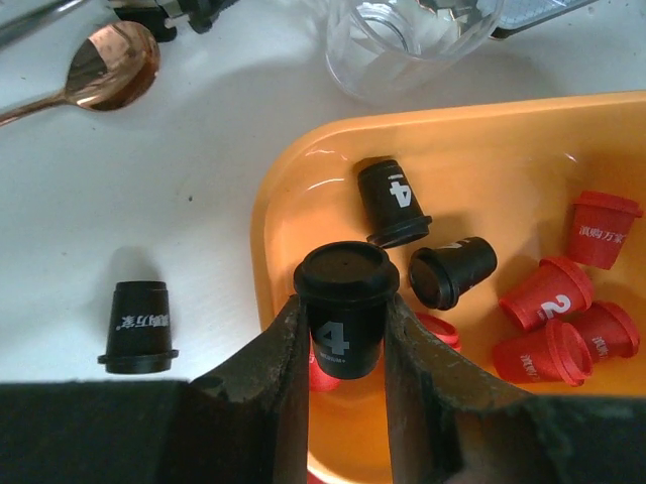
[request] How far off is the basket @ (304, 162) from whoever took this picture?
[reply] 178 mm
[request] Checking: how far is the spoon @ (116, 61) from my camera right now?
[reply] 193 mm
[request] Depth estimate for the black capsule @ (139, 325), please.
[reply] 184 mm
[request] Between the point at (622, 373) and the basket @ (304, 162), how far is it?
[reply] 216 mm
[request] The point at (158, 15) — depth?
[reply] 196 mm
